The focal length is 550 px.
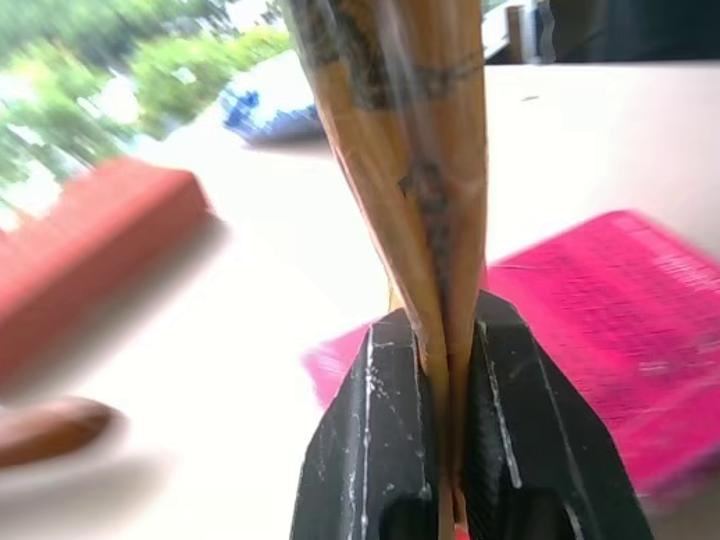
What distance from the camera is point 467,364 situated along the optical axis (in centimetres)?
7.0

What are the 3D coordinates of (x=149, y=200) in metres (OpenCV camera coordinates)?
(-0.182, -0.060, 0.484)

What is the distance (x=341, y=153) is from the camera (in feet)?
0.20

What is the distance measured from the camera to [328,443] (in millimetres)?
62

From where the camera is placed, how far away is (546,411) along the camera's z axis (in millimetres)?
61

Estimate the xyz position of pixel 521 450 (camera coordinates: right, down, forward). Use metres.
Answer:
(0.018, 0.020, 0.058)

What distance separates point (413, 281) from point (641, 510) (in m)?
0.04

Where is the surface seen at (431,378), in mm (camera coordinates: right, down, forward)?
(9, 14, 69)

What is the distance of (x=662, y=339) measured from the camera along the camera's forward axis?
19.6 cm

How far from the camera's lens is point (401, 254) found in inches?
2.46

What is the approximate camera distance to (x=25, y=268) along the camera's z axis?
0.44 m

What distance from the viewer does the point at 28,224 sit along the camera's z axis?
51.8cm

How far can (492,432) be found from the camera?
0.06 meters
